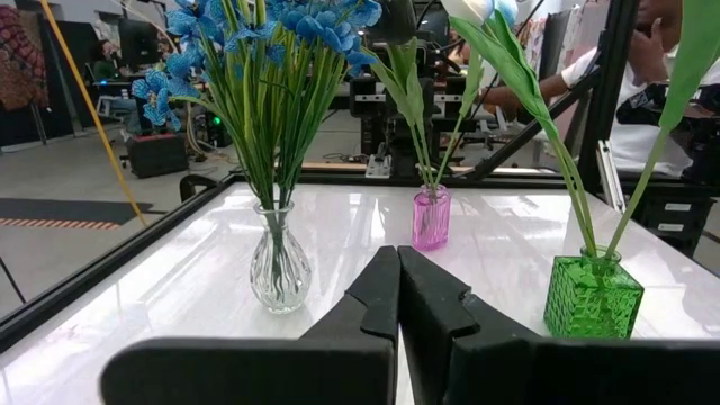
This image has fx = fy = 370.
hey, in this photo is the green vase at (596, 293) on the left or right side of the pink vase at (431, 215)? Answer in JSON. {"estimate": "right"}
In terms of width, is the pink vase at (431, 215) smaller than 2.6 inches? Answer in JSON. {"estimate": true}
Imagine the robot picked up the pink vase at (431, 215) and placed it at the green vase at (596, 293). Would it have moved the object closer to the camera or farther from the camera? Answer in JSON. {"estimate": "closer"}
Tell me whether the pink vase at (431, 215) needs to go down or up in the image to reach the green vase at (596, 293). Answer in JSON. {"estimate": "down"}
